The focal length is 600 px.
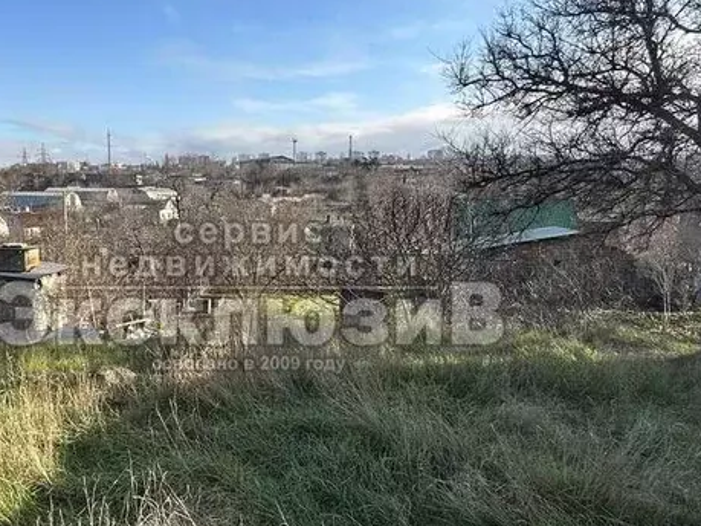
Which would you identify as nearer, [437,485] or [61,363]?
[437,485]

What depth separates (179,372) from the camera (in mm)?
5004

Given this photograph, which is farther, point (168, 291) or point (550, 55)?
point (550, 55)

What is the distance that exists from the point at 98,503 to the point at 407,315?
221 inches

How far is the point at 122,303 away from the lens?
9403 millimetres

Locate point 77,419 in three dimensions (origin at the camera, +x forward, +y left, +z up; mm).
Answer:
(3935, 1982, -1133)

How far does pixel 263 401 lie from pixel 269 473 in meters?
1.23

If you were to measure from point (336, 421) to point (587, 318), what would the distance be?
661 cm

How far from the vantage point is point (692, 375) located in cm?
584

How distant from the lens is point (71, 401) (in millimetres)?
4143

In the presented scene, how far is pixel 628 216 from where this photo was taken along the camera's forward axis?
43.2 ft

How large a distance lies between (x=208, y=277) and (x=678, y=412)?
6.74m

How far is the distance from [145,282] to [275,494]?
714cm

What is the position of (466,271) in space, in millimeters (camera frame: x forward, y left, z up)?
(9107, -1559, -170)

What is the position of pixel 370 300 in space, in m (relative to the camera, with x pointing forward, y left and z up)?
(8.38, -0.17, -0.55)

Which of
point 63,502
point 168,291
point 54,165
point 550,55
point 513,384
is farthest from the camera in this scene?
point 54,165

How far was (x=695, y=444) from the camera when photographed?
14.7 ft

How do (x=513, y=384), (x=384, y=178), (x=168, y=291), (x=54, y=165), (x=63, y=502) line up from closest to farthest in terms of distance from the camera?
(x=63, y=502) → (x=513, y=384) → (x=168, y=291) → (x=384, y=178) → (x=54, y=165)

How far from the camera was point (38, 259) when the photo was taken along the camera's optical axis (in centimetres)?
836

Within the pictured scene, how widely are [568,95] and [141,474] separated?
1190cm

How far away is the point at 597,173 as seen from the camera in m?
12.8

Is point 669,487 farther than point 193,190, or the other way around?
point 193,190

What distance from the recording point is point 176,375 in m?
4.94
